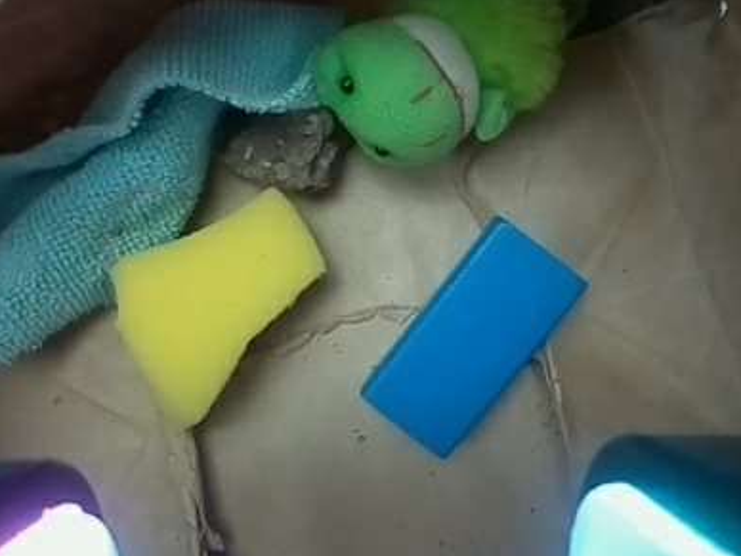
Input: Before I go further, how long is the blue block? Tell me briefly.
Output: End to end, the blue block spans about 0.062 m.
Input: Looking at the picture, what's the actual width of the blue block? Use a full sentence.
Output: The real width of the blue block is roughly 0.030 m.
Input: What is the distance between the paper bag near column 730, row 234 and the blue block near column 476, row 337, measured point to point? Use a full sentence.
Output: The real-world distance between the paper bag and the blue block is approximately 0.086 m.
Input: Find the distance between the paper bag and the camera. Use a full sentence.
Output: The camera sees the paper bag at a depth of 0.182 m.
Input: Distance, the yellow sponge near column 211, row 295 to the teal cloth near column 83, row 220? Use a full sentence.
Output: The straight-line distance between the yellow sponge and the teal cloth is 0.038 m.
